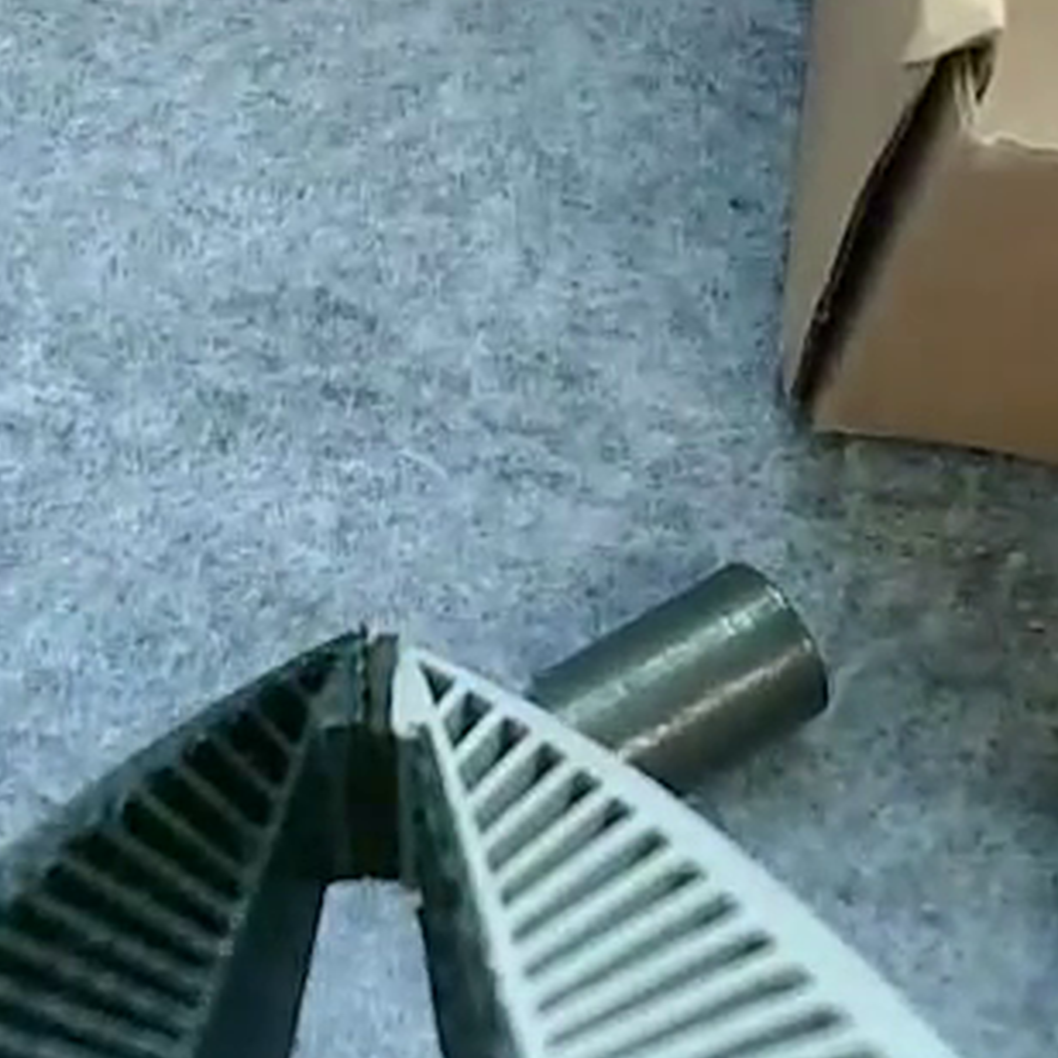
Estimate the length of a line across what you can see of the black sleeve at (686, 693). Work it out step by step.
Real size ~ 1.6 cm
Edges: (642, 617), (726, 763)
Size in pixels = sqrt((726 - 642)**2 + (763 - 617)**2) = 168 px
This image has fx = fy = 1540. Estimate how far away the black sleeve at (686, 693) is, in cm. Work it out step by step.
Depth = focal length * real size / size in pixels = 1540 * 1.6 / 168 = 14.7 cm
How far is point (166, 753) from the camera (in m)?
0.109
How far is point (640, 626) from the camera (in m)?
0.154
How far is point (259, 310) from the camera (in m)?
0.183
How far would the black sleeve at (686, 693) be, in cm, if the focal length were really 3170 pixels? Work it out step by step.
Depth = focal length * real size / size in pixels = 3170 * 1.6 / 168 = 30.2 cm
